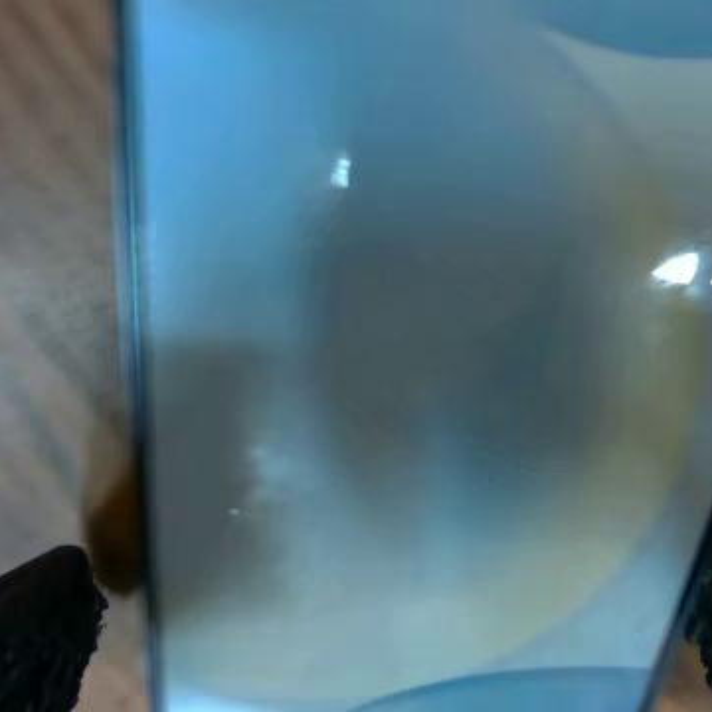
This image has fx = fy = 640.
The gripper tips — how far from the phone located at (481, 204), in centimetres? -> approx 5.6 cm
